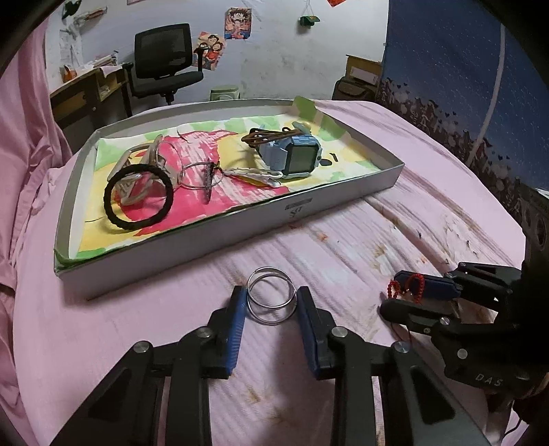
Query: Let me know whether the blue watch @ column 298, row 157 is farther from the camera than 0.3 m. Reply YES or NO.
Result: NO.
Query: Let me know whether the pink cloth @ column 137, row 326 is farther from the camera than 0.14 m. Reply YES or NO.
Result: NO.
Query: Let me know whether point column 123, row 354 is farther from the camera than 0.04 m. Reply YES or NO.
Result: YES.
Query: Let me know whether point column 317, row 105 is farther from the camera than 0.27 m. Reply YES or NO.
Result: YES.
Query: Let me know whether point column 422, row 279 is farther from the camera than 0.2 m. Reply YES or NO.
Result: NO.
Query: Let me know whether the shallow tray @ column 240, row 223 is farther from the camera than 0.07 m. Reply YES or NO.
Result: YES.
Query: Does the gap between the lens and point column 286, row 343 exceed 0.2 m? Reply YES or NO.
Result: NO.
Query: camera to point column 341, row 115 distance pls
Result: 0.421 m.
